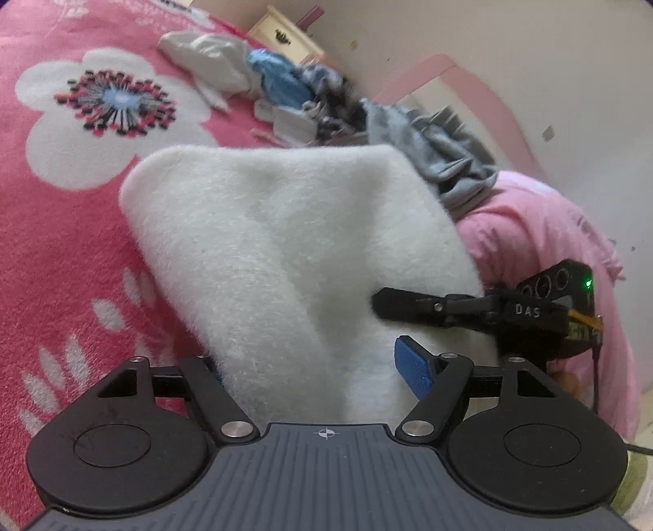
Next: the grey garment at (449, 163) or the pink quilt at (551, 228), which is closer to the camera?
Of the grey garment at (449, 163) and the pink quilt at (551, 228), the shallower in depth is the pink quilt.
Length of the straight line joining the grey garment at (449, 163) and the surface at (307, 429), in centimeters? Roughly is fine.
As the crow flies, the grey garment at (449, 163) to the surface at (307, 429) is 48 cm.
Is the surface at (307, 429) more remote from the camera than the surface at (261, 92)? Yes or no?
no
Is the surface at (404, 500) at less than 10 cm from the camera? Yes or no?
yes
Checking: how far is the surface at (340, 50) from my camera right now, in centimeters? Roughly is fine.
In camera coordinates, the surface at (340, 50) has a depth of 142 cm.
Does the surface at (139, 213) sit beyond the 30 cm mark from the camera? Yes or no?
no
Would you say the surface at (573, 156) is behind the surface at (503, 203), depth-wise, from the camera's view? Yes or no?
yes
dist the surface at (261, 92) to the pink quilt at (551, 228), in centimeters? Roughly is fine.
The pink quilt at (551, 228) lies at a distance from the surface at (261, 92) of about 50 cm.
